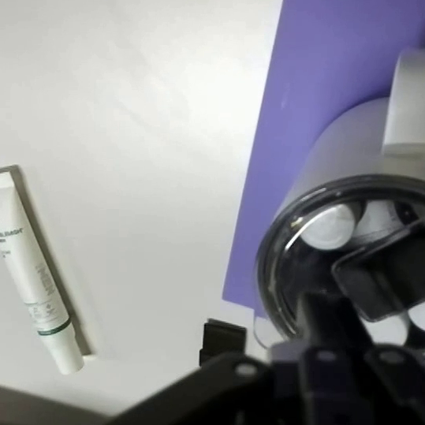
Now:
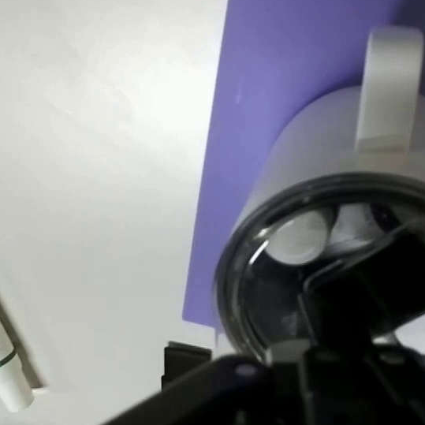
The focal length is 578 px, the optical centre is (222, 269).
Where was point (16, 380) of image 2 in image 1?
[70, 346]
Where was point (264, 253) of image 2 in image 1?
[300, 238]
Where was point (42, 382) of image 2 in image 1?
[91, 350]
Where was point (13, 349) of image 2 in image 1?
[68, 318]
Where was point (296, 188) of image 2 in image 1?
[329, 184]
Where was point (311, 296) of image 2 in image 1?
[338, 276]
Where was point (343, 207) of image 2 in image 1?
[370, 202]
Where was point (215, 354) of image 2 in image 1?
[250, 331]
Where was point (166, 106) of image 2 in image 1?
[219, 106]
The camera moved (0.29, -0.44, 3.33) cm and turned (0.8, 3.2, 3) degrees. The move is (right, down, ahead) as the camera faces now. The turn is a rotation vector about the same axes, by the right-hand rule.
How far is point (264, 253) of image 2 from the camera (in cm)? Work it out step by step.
Match in image 1: (300, 238)
Lens distortion: small
With the camera's turn undone = (300, 238) rotated by (-0.8, -3.2, -3) degrees = (266, 243)
Parallax in y = 243 − 253 = -10 px
Pixels from centre = 243 − 269 = -26 px
Depth = (focal length × move down − pixels from centre × move ahead) ÷ parallax = (578 × (-0.44) − (-26) × 3.33) ÷ (-10) = (-254.32 − (-86.58)) ÷ (-10) = -167.74 ÷ (-10) = 16.8 cm
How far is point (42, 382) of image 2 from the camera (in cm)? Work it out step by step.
Match in image 1: (91, 350)
Lens distortion: small
With the camera's turn undone = (91, 350) rotated by (-0.8, -3.2, -3) degrees = (61, 367)
Parallax in x = 61 − 42 = 19 px
Pixels from centre = 61 − 222 = -161 px
Depth = (focal length × move right − pixels from centre × move ahead) ÷ parallax = (578 × 0.29 − (-161) × 3.33) ÷ 19 = (167.62 − (-536.13)) ÷ 19 = 703.75 ÷ 19 = 37.0 cm
